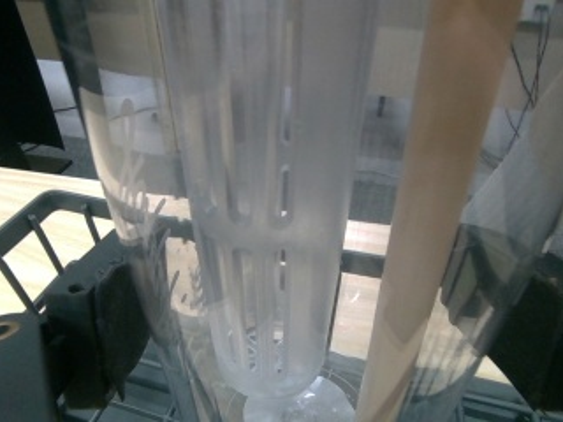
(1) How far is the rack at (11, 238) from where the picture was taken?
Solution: It's about 14.7 centimetres away.
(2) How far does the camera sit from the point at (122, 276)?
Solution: That's 7.4 centimetres.
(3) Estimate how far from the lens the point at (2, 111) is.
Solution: It's 117.3 centimetres away.
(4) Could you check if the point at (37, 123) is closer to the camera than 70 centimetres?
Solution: no
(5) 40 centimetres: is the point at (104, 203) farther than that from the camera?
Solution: no
